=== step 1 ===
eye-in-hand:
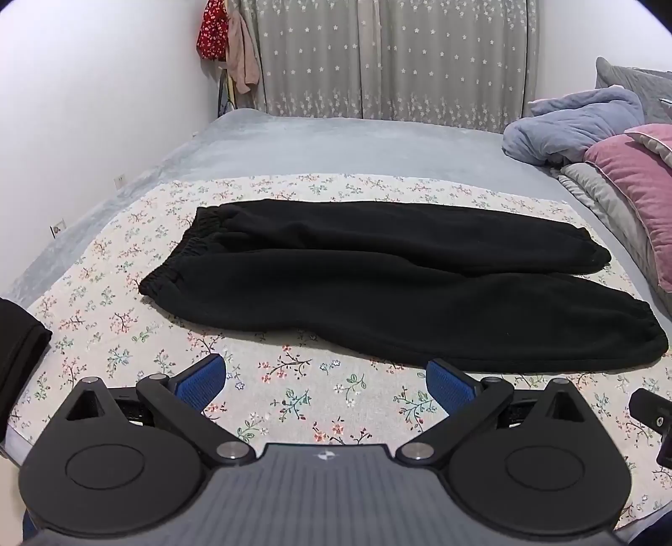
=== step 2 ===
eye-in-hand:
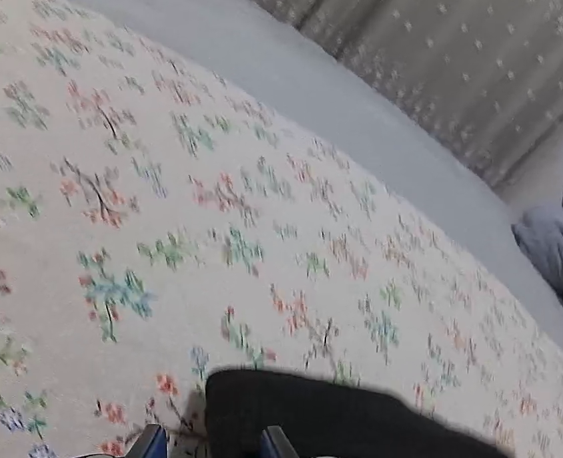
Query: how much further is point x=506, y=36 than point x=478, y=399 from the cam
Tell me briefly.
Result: 170.7 cm more distance.
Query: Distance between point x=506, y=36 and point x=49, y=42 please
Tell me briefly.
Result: I get 229.4 cm.
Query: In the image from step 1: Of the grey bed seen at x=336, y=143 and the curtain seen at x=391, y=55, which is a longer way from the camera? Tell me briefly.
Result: The curtain sits farther back.
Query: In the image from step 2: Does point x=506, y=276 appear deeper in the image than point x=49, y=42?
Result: Yes.
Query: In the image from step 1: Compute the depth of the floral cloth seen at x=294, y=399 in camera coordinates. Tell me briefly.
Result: About 30.7 cm.
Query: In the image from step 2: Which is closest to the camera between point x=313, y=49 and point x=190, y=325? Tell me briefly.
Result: Point x=190, y=325 is closest.
